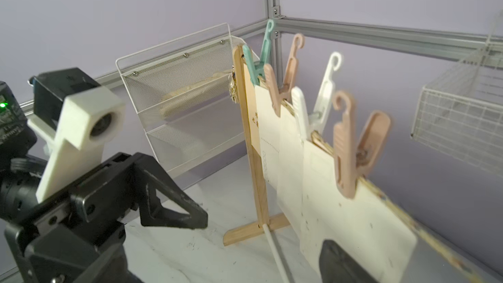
<question>How far off is the peach clothespin at (356, 161) from whoever took this picture in centimetres? Round it.</question>
<answer>15 cm</answer>
<question>The peach clothespin at (356, 161), left or right of the fingertips, and how much in centimetres? Round it.</question>
<answer>9 cm right</answer>
